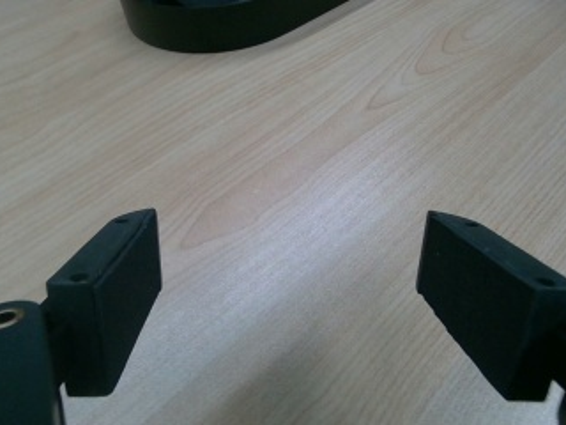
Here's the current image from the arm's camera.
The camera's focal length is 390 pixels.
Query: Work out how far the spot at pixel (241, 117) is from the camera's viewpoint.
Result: About 215 millimeters.
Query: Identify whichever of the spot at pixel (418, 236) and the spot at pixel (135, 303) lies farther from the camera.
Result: The spot at pixel (418, 236).
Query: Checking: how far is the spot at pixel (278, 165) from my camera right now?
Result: About 192 millimeters.
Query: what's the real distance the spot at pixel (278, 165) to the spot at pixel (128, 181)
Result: About 76 millimeters.
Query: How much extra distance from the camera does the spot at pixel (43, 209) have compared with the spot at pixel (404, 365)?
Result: About 44 millimeters.
